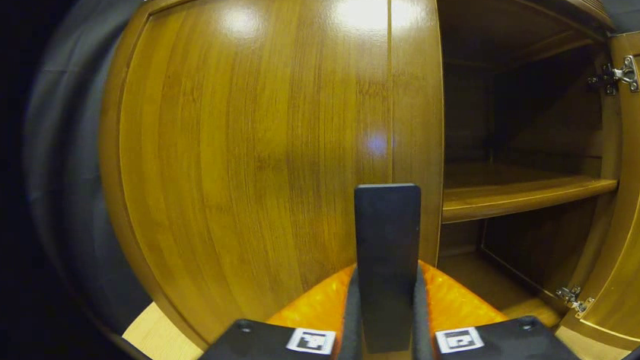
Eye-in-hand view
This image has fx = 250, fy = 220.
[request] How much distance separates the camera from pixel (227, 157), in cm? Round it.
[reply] Around 15 cm.
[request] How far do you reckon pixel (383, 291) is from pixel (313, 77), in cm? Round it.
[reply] It comes to 15 cm.
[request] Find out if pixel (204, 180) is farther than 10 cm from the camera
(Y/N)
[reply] Y
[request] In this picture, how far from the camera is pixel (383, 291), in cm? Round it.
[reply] 11 cm from the camera.
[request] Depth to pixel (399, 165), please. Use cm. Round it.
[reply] I'd estimate 14 cm.
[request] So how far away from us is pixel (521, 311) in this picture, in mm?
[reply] Its depth is about 269 mm.
